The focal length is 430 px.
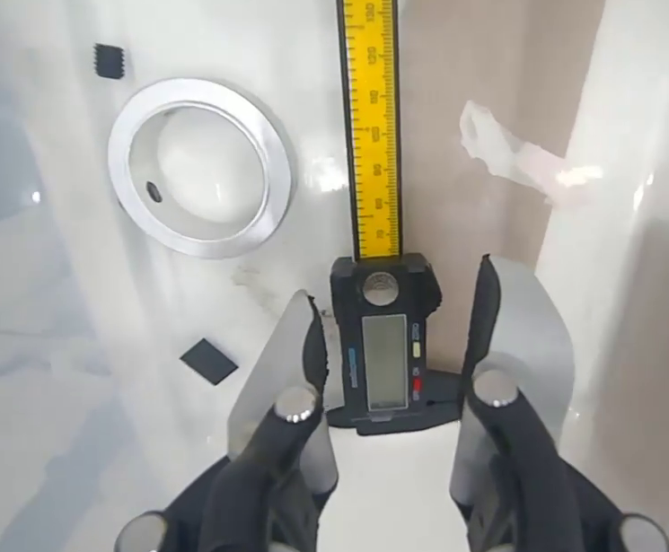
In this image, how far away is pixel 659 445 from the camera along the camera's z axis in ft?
0.433

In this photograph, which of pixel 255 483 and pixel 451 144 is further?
pixel 451 144

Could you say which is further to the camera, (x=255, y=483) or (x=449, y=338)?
(x=449, y=338)

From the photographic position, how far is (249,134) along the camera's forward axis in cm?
11.9

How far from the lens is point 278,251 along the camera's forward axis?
14.5 centimetres

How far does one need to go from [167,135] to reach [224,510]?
103 mm

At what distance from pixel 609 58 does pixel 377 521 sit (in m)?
0.211

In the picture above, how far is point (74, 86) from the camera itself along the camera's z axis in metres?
0.126

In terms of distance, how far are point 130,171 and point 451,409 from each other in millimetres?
131

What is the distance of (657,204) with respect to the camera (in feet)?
0.439

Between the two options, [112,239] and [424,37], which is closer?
[424,37]

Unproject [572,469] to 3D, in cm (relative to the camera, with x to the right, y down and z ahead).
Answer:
(4.4, 3.6, 7.3)

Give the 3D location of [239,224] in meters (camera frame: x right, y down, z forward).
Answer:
(-0.028, -0.015, 0.136)

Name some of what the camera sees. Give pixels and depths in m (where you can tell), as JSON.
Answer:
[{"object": "silver ring", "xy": [202, 166]}, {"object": "digital caliper", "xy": [370, 73], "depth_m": 0.116}]

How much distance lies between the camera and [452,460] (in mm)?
185

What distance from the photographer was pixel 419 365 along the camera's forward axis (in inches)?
5.71

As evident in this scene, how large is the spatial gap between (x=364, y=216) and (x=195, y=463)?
0.129m

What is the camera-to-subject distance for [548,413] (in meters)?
0.085
